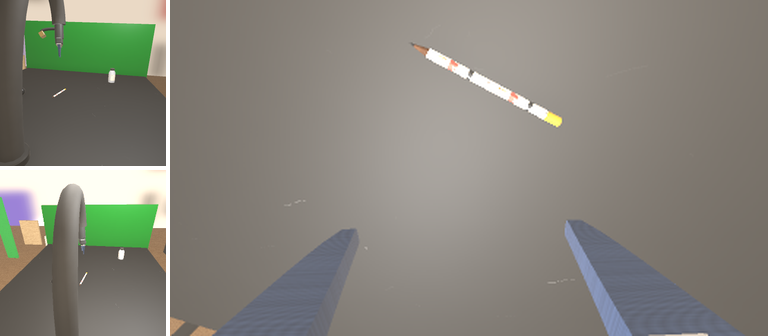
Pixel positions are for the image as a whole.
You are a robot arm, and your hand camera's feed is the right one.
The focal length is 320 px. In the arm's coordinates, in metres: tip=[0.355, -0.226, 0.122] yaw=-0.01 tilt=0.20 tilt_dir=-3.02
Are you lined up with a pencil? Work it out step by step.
Pencil: pixel (489, 85)
Where the gripper would land: (499, 89)
Error right in the image ≈ -0.008 m
Error up in the image ≈ 0.003 m
Image right, in the arm's axes = (cos(yaw), sin(yaw)) = (cos(-0.01), sin(-0.01)) = (1.000, -0.010)
Image up, in the arm's axes = (-sin(yaw), cos(yaw)) = (0.010, 1.000)
Move = error right × image right + error up × image up = -0.008 × (1.000, -0.010) + 0.003 × (0.010, 1.000) = (-0.008, 0.003) m
Goal = tip + move = (0.355, -0.226) + (-0.008, 0.003) = (0.347, -0.223) m
Length of the move = √((-0.008)² + 0.003²) = 0.009 m
Lined up (within 0.02 m)? 0.009 < 0.02, so yes
